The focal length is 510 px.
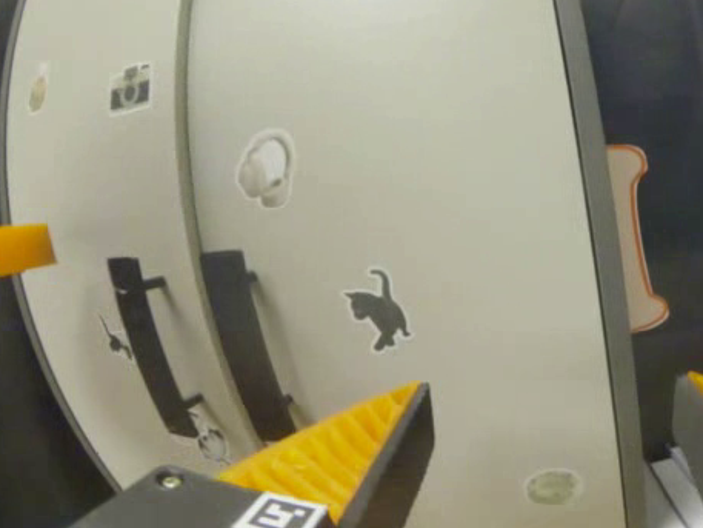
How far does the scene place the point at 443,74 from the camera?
0.905 feet

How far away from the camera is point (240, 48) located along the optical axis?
308 millimetres

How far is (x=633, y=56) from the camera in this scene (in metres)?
0.542

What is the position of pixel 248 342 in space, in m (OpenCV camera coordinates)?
(-0.066, 0.055, 0.300)

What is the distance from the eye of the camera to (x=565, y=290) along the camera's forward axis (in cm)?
28.3

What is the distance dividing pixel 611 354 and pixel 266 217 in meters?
0.244

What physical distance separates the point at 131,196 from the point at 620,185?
59.4 centimetres

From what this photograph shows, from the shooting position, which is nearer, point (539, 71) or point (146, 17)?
point (539, 71)

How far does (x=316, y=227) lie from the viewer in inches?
12.23

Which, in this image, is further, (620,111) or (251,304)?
(620,111)

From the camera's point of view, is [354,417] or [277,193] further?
[277,193]

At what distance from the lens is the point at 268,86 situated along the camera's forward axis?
306 millimetres

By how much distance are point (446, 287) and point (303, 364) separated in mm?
115

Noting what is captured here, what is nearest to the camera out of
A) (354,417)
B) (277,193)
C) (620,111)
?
(354,417)

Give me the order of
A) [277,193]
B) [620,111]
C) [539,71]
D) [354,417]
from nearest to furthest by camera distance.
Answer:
1. [354,417]
2. [539,71]
3. [277,193]
4. [620,111]

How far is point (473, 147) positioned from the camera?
0.279m

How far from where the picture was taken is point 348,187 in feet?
0.988

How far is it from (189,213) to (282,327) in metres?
0.105

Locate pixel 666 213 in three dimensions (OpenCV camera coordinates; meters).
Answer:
(0.426, -0.070, 0.569)

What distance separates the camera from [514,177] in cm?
27.7

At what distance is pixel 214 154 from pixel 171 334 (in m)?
0.142

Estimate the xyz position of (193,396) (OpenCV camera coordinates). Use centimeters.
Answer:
(-12.3, 11.0, 34.0)

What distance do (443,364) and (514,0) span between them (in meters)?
0.269
